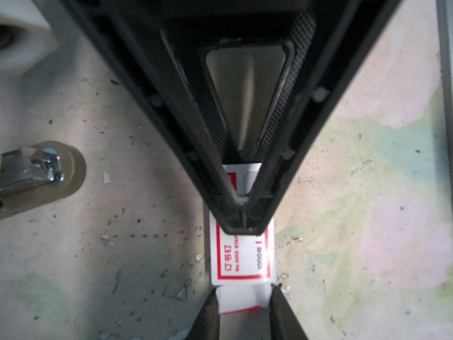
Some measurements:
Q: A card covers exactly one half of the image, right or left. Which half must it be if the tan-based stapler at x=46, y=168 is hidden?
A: left
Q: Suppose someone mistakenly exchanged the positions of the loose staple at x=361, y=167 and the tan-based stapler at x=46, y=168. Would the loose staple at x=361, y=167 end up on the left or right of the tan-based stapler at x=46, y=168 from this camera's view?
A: left
